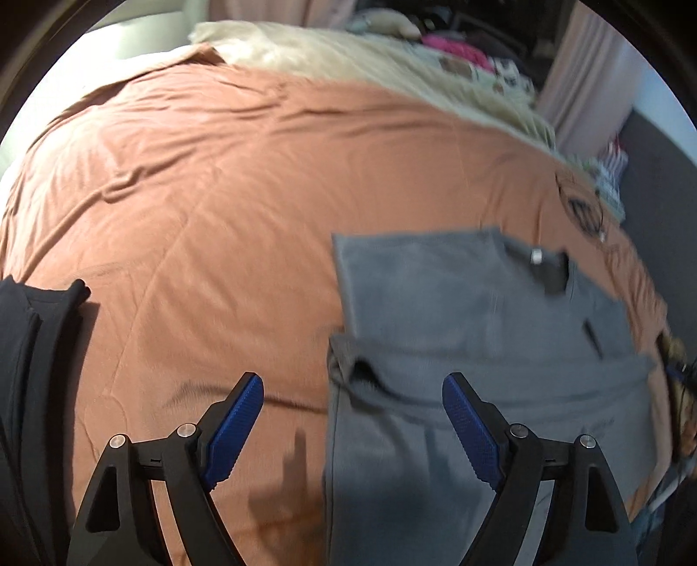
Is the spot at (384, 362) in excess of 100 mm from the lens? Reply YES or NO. YES
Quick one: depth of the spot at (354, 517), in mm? About 138 mm from the camera.
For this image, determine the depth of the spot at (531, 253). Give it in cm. The depth is 33.9 cm.
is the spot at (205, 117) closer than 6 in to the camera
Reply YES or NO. NO
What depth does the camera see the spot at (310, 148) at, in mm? The spot at (310, 148) sits about 387 mm away.
